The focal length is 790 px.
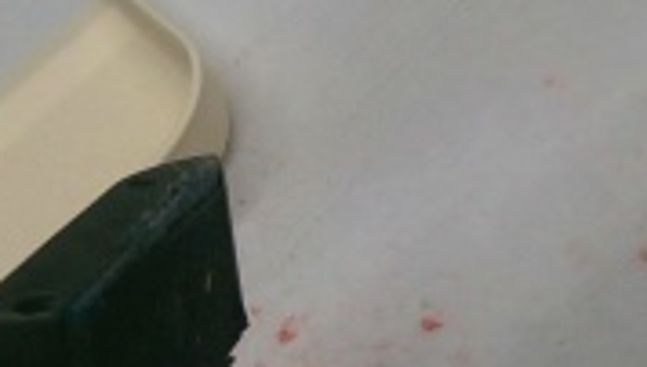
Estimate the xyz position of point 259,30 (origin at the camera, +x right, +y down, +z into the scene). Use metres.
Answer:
(-0.016, -0.043, 0.237)

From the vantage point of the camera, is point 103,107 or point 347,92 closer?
point 347,92

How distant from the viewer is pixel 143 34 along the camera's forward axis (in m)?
0.241

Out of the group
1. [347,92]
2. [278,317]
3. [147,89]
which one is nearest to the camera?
[278,317]

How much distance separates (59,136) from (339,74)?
84 millimetres

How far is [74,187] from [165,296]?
0.145 m

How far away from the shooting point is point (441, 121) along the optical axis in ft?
0.619

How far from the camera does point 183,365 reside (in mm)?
93

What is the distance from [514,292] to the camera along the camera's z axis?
0.505 feet

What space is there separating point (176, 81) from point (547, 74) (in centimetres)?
10.1

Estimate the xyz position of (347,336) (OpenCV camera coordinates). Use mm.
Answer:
(5, 32, 165)

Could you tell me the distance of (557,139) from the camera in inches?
6.73

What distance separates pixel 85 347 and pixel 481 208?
0.110 meters

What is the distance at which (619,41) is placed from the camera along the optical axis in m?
0.180

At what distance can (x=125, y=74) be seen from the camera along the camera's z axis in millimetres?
245

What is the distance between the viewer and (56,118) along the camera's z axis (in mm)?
247

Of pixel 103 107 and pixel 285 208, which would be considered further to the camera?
pixel 103 107

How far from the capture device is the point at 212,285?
0.101m

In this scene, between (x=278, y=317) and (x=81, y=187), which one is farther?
(x=81, y=187)

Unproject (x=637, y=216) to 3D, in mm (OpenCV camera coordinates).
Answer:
(64, 6, 152)

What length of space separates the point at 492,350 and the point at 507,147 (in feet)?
0.164

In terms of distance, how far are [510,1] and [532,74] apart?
0.027 metres

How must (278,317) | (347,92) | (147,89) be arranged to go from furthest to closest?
(147,89) > (347,92) > (278,317)
